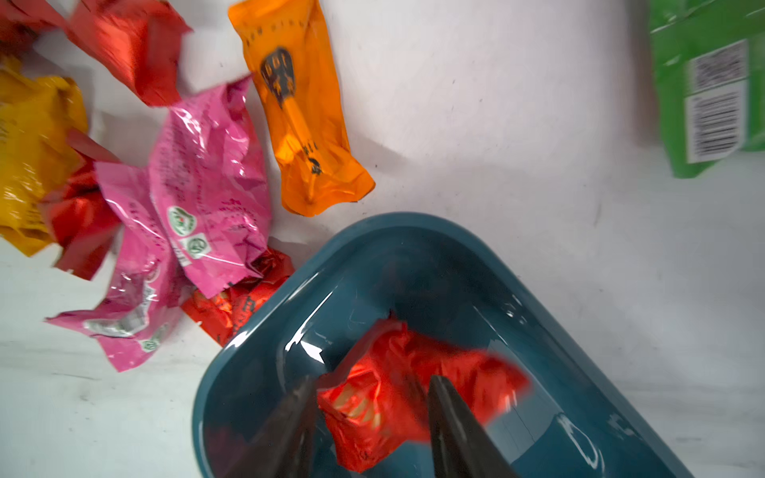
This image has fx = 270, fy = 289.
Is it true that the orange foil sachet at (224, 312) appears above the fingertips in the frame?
yes
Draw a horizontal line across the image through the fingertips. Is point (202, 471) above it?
no
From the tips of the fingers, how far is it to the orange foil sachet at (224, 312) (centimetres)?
approx. 11.1 centimetres
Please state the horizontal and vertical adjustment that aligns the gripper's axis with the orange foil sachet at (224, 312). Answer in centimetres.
left 9.1 centimetres, then down 2.0 centimetres
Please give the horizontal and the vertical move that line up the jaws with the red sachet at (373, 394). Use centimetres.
left 0.1 centimetres, then down 1.0 centimetres
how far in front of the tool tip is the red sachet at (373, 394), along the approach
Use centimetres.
approx. 0.6 centimetres
